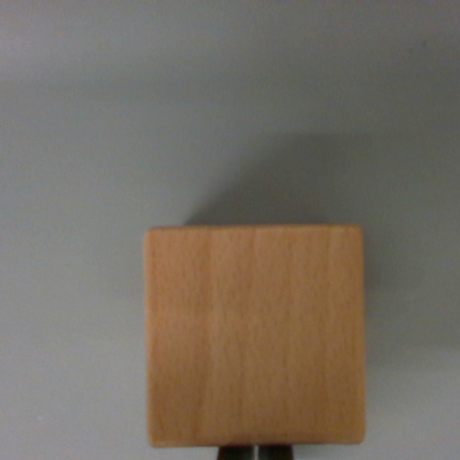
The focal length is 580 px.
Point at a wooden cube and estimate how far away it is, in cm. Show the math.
Pixel: (255, 309)
Opposite edges: (147, 337), (363, 333)
Apparent span = sqrt((363 - 147)^2 + (337 - 333)^2) = 216 px
Physical span: about 4.4 cm
Distance = focal length * physical span / apparent span = 580 * 4.4 / 216 = 11.8 cm
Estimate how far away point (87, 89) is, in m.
0.158
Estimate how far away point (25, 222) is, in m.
0.159
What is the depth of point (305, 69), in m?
0.158
